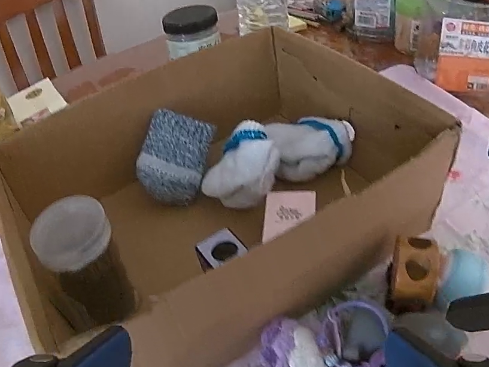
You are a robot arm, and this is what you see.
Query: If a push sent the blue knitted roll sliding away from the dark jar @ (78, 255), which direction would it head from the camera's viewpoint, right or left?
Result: right
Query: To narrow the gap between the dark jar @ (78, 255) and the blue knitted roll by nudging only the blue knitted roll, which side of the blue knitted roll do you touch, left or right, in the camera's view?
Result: right
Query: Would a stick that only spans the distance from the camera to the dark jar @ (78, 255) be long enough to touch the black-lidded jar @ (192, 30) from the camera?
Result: no
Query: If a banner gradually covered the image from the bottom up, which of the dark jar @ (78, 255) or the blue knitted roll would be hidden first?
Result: the dark jar
